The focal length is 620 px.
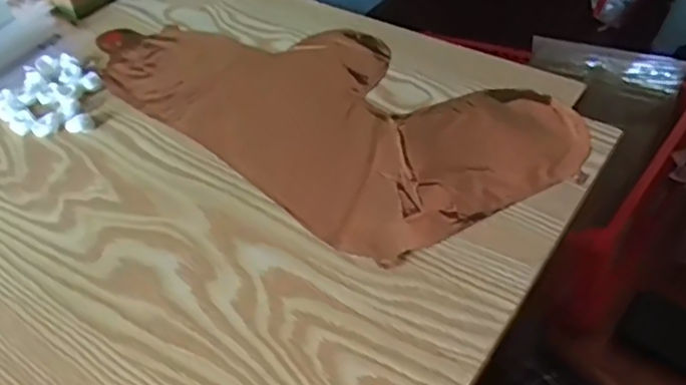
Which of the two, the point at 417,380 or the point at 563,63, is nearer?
the point at 417,380

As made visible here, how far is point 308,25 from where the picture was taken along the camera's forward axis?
60.5 centimetres

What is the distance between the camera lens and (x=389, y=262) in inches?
15.33

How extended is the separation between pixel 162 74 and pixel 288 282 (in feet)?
0.91

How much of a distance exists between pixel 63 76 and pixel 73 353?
29.6 cm

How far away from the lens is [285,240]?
0.42 meters

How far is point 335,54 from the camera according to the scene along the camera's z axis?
1.833 feet

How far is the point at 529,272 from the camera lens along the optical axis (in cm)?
38.5

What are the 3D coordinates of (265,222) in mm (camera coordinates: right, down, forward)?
(-54, 21, 430)

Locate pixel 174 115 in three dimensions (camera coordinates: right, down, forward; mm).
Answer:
(-144, -65, 525)

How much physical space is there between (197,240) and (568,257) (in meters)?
0.50

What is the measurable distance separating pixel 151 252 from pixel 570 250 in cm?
52.5

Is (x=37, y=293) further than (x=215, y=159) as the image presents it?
No

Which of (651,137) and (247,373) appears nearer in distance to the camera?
(247,373)

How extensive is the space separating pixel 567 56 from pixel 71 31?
69.1 cm

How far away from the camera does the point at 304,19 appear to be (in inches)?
24.11

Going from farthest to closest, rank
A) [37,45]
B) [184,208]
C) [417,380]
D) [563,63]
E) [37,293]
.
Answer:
1. [563,63]
2. [37,45]
3. [184,208]
4. [37,293]
5. [417,380]

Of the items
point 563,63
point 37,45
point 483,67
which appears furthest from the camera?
point 563,63

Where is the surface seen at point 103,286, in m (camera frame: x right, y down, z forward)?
(-0.156, 0.061, 0.402)

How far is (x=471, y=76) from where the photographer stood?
53.0 cm

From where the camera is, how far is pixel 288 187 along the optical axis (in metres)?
0.45

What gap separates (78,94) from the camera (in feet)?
1.78

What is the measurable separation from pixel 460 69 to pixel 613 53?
463mm
